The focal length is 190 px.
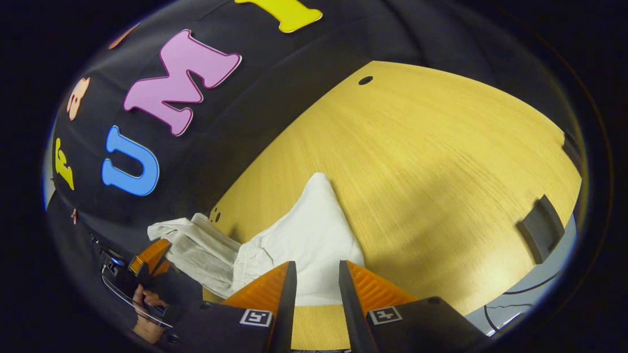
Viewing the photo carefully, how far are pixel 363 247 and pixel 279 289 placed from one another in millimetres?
167

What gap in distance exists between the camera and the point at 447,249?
15.0cm

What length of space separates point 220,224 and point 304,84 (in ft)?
2.386

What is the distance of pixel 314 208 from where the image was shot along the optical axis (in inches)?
11.79

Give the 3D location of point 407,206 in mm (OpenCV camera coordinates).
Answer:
(128, 44, 222)

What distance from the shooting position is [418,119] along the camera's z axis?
0.291 m

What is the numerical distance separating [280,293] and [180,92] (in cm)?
68.6

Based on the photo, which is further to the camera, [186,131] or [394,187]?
[186,131]

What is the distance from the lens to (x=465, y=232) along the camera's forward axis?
0.475ft

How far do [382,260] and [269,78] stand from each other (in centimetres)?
69.4

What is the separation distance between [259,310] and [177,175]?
744 millimetres

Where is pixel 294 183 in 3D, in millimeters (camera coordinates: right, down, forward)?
(-50, 21, 459)

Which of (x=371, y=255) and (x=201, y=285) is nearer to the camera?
(x=371, y=255)

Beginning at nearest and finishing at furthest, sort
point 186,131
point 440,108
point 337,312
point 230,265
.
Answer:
point 337,312 → point 440,108 → point 230,265 → point 186,131

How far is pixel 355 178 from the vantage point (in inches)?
12.65

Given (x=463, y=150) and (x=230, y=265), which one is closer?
(x=463, y=150)

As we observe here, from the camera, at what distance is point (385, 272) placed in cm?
18.6

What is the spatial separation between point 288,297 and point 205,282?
387 millimetres

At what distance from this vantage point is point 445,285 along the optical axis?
0.125 m

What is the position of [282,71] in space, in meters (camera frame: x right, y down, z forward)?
(-0.115, -0.441, 0.564)

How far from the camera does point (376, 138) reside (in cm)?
34.3

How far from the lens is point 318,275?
217 millimetres

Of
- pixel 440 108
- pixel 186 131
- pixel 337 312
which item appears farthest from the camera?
pixel 186 131
